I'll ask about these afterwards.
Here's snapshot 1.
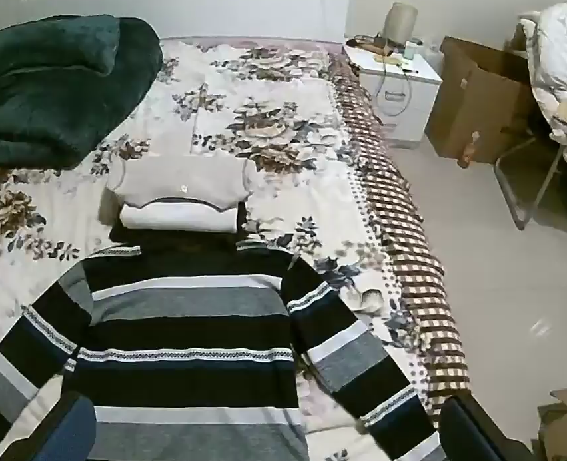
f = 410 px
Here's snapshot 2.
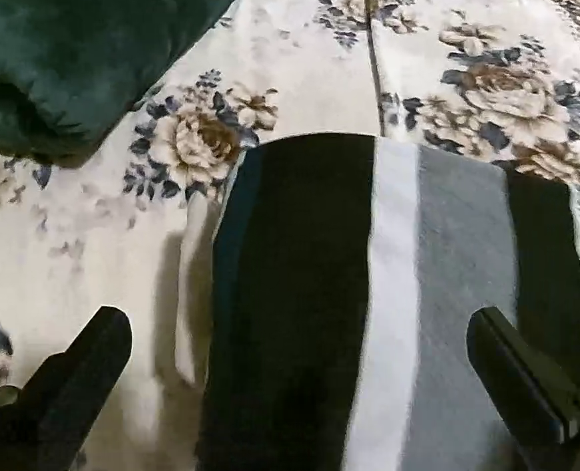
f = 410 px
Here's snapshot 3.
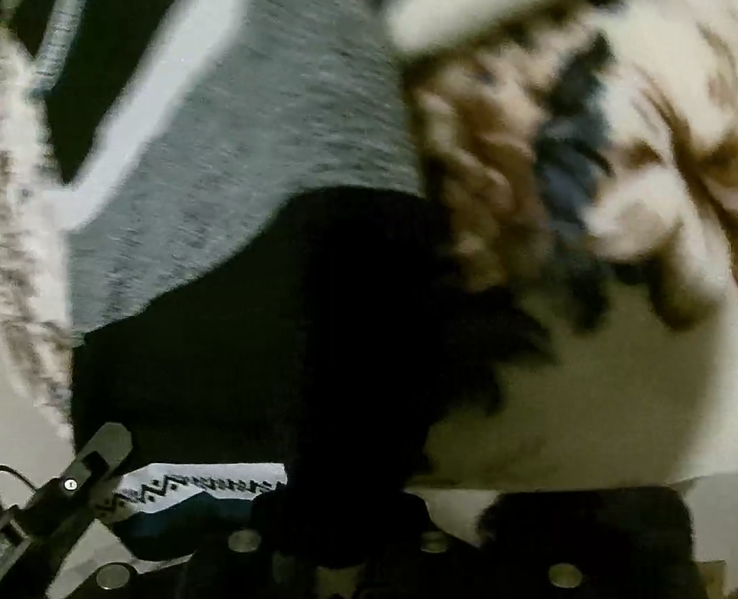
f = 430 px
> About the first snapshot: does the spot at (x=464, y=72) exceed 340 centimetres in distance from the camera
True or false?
False
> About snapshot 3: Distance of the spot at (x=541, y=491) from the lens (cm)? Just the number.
10.1
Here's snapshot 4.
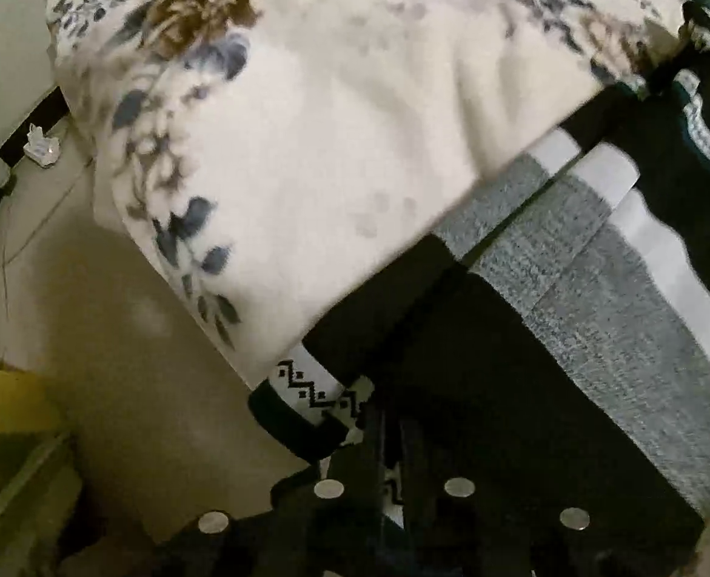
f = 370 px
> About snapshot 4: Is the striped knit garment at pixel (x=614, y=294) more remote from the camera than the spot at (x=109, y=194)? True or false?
False
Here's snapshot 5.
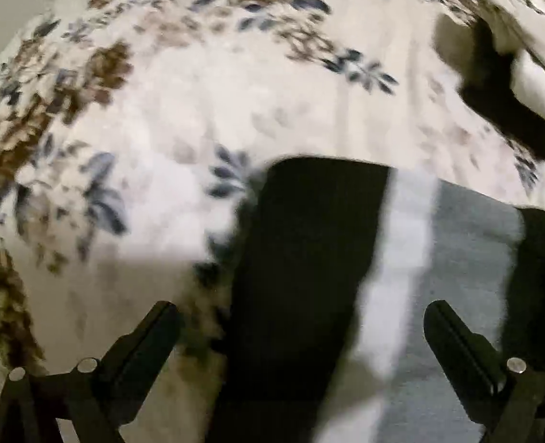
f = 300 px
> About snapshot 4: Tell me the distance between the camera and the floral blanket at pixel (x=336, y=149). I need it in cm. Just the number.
16.8
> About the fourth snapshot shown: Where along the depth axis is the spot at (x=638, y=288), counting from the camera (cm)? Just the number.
13.8
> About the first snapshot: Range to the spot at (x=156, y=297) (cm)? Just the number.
78.6
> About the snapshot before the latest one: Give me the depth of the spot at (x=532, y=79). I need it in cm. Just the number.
16.6
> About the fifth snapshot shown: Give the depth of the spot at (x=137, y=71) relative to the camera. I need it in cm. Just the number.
29.4
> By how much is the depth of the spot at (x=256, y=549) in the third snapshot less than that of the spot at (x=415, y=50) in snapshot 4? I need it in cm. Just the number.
9.8
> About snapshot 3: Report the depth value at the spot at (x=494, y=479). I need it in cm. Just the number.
10.9
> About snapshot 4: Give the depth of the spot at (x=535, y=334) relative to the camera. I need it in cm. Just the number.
13.7
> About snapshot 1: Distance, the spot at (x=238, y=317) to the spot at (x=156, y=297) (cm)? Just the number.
17.2
